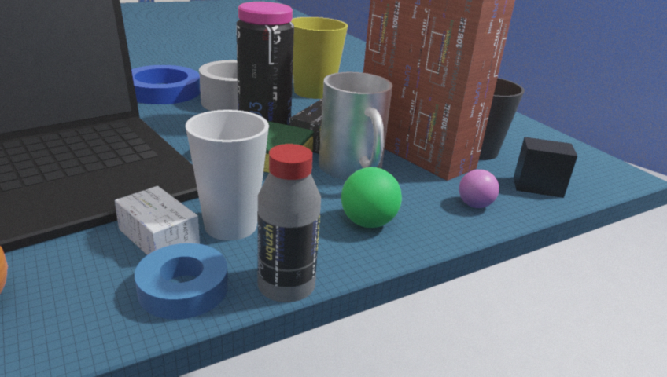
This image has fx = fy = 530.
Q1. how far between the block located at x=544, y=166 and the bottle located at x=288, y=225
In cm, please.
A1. approximately 33.1 centimeters

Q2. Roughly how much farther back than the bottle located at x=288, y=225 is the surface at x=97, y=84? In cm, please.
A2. approximately 25.6 centimeters

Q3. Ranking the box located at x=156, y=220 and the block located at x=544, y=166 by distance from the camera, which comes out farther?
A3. the block

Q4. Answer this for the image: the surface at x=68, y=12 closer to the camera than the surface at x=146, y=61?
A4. yes

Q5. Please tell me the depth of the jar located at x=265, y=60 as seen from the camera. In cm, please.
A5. approximately 61.7 centimeters

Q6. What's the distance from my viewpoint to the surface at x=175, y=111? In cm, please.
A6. approximately 72.0 centimeters

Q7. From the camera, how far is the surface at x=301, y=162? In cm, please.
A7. approximately 35.5 centimeters

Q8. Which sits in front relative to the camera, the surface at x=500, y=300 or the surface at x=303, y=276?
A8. the surface at x=303, y=276

